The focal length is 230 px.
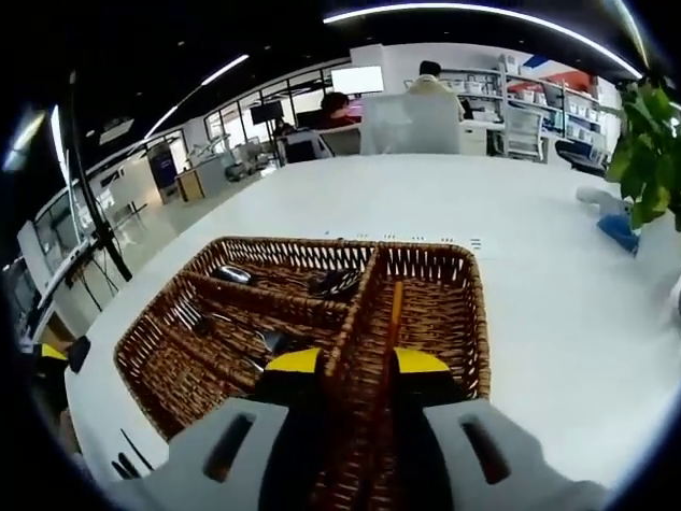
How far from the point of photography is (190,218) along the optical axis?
3130mm

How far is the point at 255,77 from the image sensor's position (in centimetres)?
368.1

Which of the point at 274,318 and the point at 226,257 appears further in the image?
the point at 226,257

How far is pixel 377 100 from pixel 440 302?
1.009 meters

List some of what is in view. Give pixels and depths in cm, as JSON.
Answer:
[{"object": "white table", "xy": [535, 213], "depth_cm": 31.3}, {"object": "basket divider", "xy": [358, 310], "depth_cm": 17.3}, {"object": "wooden stick", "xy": [395, 304], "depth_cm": 21.1}]

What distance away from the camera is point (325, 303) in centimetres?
18.5

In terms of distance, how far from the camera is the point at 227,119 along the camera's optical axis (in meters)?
4.527

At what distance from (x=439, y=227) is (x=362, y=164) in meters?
0.503

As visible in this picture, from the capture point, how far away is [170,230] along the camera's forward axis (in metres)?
2.965

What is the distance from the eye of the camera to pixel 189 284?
27.4 cm

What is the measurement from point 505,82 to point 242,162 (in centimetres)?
559.0

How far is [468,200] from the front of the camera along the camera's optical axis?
39.2 cm

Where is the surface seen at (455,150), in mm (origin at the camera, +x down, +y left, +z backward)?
(-446, -481, -800)

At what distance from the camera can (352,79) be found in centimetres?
210.4

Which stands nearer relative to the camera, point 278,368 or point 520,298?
point 278,368

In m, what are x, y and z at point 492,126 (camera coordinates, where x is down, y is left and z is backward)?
(-1.527, -1.771, -1.925)

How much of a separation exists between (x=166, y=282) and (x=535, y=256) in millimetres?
622
